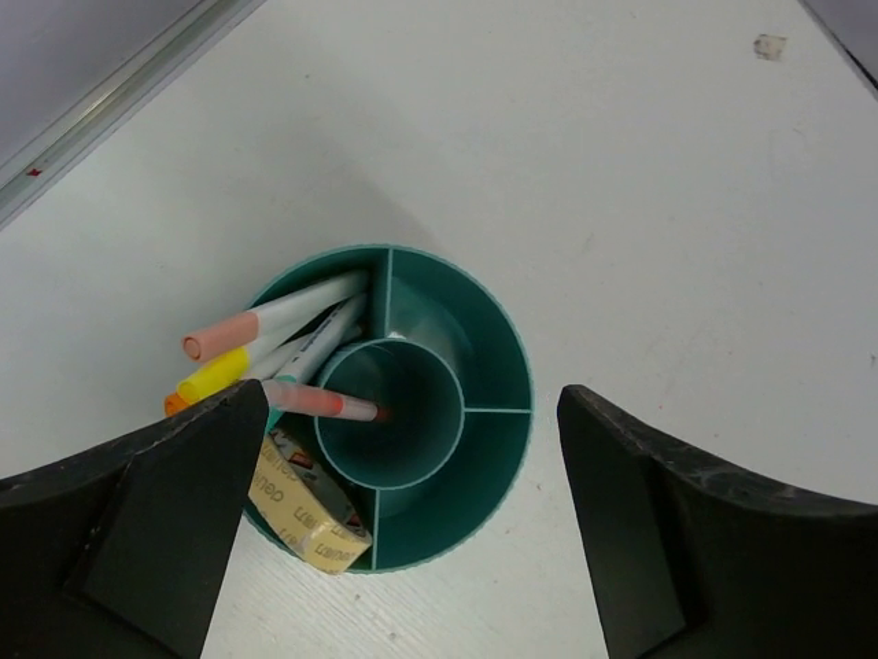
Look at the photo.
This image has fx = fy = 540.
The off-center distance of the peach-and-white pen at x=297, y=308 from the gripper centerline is 2.2 inches to the left.
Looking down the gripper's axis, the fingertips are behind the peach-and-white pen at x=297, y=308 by 3.2 inches.
